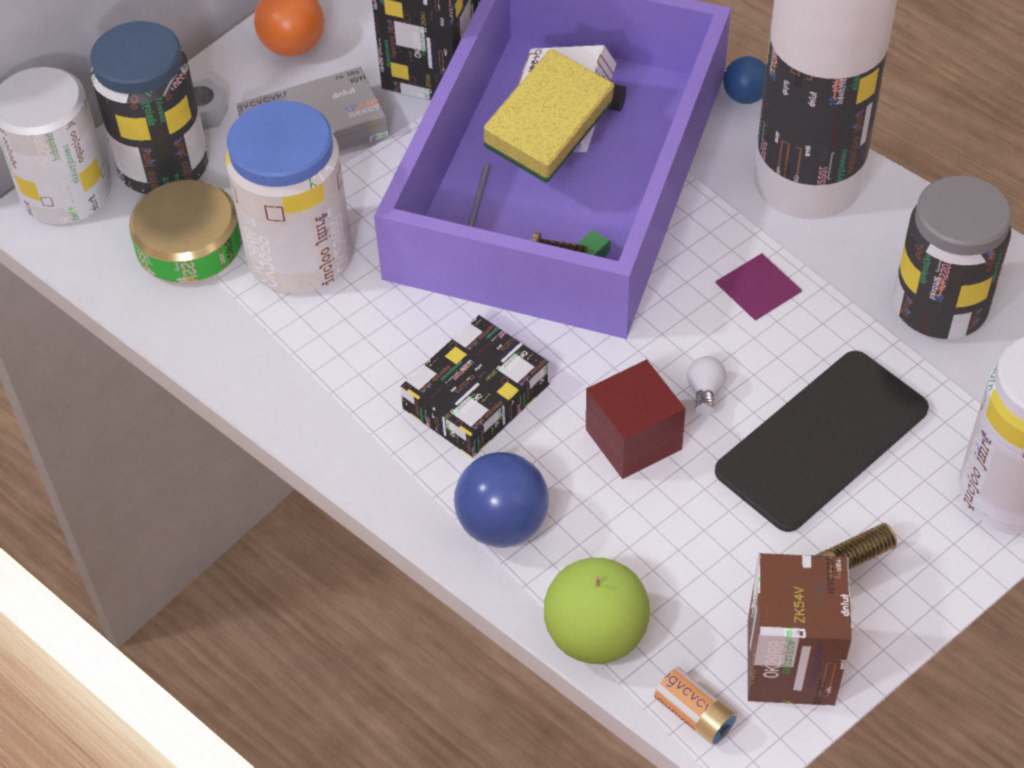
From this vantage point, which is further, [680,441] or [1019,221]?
[1019,221]

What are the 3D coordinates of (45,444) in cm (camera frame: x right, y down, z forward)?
(-44.7, 5.8, 177.8)

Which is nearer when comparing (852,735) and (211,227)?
(211,227)

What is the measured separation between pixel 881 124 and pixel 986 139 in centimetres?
14.2

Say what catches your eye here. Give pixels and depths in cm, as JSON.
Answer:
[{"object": "bulb", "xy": [706, 382], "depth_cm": 136.0}, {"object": "jar", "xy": [148, 105], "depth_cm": 143.0}]

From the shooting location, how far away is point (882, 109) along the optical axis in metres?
2.56

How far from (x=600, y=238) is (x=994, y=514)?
1.224 feet

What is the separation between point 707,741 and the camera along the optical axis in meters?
1.21

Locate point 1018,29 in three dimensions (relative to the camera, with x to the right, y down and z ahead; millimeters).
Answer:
(724, -507, 2651)

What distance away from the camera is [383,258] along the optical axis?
1434 millimetres

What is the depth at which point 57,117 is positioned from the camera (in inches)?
55.89

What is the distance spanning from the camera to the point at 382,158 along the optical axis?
1535mm

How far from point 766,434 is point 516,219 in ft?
0.93

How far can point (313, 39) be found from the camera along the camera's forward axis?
158.6 cm

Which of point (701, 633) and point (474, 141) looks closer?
point (701, 633)

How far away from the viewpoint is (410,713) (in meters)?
2.03

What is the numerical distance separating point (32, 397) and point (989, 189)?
35.03 inches

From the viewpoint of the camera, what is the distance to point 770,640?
116.3 centimetres
